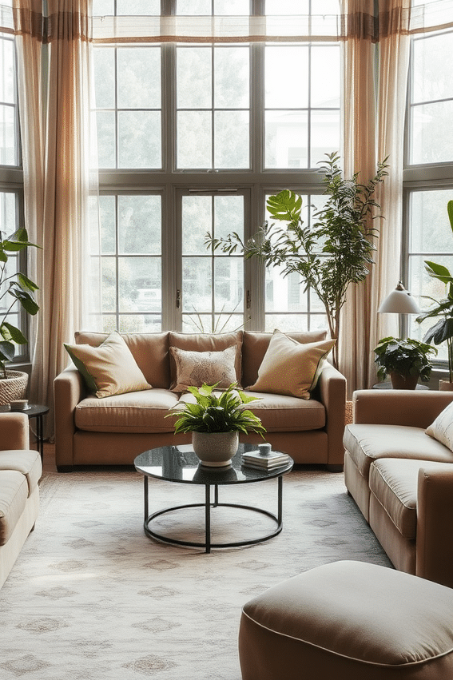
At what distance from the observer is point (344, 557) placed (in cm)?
409

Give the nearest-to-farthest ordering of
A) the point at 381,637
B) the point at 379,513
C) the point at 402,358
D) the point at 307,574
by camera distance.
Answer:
the point at 381,637 < the point at 307,574 < the point at 379,513 < the point at 402,358

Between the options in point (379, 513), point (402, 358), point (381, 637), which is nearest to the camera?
point (381, 637)

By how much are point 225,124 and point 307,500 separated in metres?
3.13

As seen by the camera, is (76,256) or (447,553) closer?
(447,553)

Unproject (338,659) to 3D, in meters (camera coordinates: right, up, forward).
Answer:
(0.32, -0.90, 2.47)

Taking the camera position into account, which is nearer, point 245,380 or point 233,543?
point 233,543

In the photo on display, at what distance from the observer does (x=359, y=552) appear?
418 centimetres

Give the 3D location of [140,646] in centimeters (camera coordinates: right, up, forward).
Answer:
(-32, -113, 320)

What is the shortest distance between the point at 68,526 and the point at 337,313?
2.65 m

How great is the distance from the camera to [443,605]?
2.66 m

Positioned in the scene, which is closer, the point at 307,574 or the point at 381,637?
the point at 381,637

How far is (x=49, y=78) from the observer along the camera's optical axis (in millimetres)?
6349

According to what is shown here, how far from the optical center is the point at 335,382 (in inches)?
219

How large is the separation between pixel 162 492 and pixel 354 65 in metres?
3.48

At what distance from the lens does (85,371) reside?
577 centimetres

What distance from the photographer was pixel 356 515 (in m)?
4.75

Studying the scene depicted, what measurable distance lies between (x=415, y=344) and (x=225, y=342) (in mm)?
1354

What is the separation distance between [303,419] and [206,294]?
1602 mm

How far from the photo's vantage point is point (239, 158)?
6.70 metres

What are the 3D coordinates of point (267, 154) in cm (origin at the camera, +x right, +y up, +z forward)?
(32, 146, 668)

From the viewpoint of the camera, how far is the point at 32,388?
6420 mm

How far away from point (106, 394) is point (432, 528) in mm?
2894
